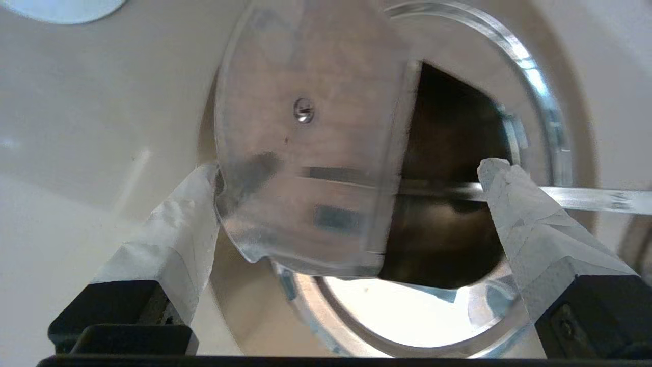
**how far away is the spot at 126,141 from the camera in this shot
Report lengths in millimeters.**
About 172 mm

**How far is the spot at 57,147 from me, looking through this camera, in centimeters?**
About 16.2 cm

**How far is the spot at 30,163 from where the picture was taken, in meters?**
About 0.158 m

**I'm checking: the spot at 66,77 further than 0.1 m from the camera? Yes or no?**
Yes

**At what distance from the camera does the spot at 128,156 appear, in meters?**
About 0.172 m

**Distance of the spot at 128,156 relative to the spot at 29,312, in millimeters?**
About 87 mm

